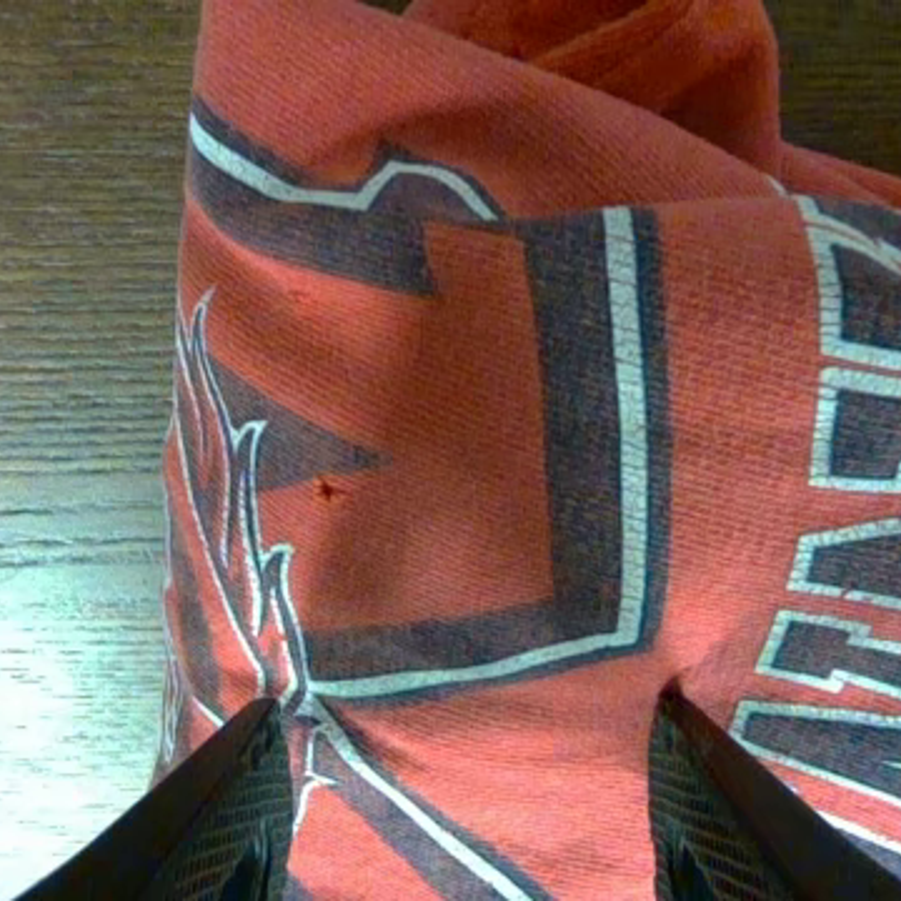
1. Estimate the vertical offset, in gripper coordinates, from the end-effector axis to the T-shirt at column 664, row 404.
39mm up
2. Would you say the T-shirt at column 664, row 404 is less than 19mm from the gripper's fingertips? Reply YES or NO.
NO
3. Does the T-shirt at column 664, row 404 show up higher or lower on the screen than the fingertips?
higher
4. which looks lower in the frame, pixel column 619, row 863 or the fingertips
pixel column 619, row 863
